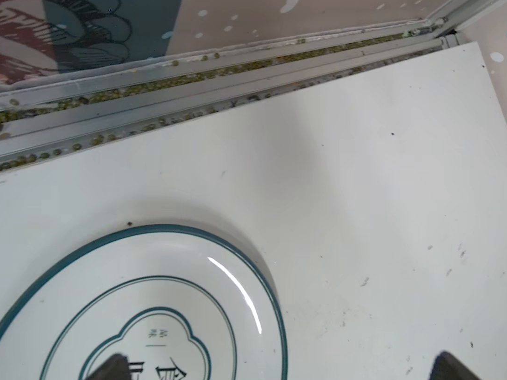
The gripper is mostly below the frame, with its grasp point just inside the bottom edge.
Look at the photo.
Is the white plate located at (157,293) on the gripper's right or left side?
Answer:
Left
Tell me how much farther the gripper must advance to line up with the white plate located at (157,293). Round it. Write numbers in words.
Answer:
Four inches
